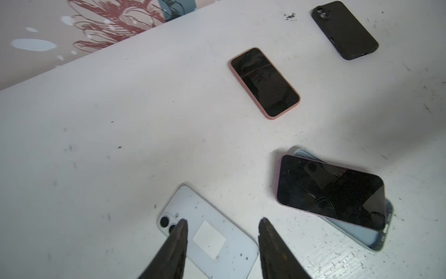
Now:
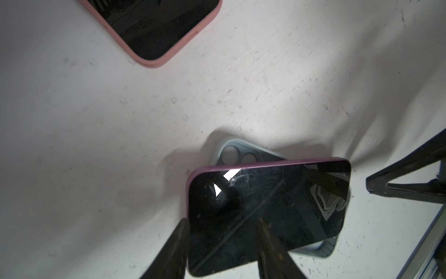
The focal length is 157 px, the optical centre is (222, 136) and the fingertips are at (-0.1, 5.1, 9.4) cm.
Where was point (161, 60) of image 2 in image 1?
[275, 117]
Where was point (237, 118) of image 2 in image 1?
[304, 143]
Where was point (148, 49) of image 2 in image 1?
[271, 113]
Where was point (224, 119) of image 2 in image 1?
[298, 142]
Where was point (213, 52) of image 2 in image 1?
[295, 116]
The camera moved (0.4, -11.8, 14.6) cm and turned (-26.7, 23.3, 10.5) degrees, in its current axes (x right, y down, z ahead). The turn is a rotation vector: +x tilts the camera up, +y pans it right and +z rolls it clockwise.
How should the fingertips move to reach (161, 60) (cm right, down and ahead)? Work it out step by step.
In image 1: (275, 117)
Lens distortion: small
Corrected for the turn = (275, 117) rotated by (26.7, -23.3, -10.5) degrees = (200, 29)
Parallax in x = 200 - 161 = 39 px
Pixels from centre = 200 - 222 = -22 px
Depth = (focal length · move right - pixels from centre · move ahead) / parallax = (157 · 0.4 - (-22) · 14.6) / 39 = (62.8 - (-321.2)) / 39 = 384 / 39 = 9.8 cm
Right of the camera ≈ -3.8 cm
Down from the camera ≈ -4.4 cm
From the fingertips = (right, down, depth) - fingertips = (-3.8, -4.4, 9.8) - (-0.1, 5.1, 9.4) = (-3.7, -9.5, 0.4) cm
Between the fingers? no
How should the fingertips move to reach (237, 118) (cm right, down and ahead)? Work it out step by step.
In image 1: (304, 143)
Lens distortion: small
Corrected for the turn = (304, 143) rotated by (26.7, -23.3, -10.5) degrees = (231, 59)
Parallax in y = 59 - 118 = -59 px
Pixels from centre = 59 - 136 = -77 px
Depth = (focal length · move down - pixels from centre · move ahead) / parallax = (157 · (-11.8) - (-77) · 14.6) / (-59) = (-1852.6 - (-1124.2)) / (-59) = -728.4 / (-59) = 12.3 cm
Right of the camera = (x - centre x) · depth / focal length = (237 - 222) · 12.3 / 157 = 1.2 cm
Down from the camera = (y - centre y) · depth / focal length = (118 - 136) · 12.3 / 157 = -1.4 cm
From the fingertips = (right, down, depth) - fingertips = (1.2, -1.4, 12.3) - (-0.1, 5.1, 9.4) = (1.3, -6.5, 2.9) cm
Between the fingers? no
